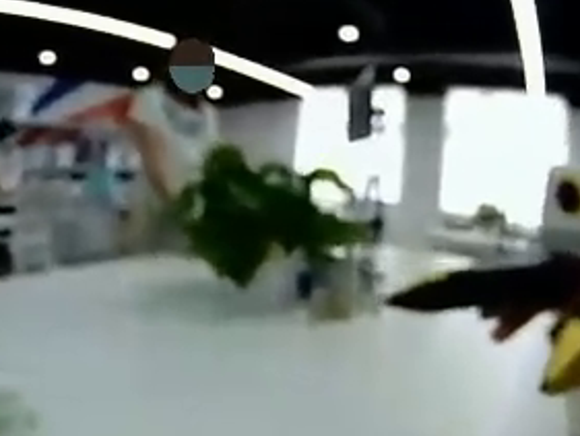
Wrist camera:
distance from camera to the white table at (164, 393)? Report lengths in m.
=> 0.449
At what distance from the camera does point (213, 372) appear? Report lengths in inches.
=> 20.4
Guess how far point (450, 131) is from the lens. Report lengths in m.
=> 5.329
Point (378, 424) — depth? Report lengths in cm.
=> 41.4
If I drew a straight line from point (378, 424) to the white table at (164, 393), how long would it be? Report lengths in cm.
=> 24.0
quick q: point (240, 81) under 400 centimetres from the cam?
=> no
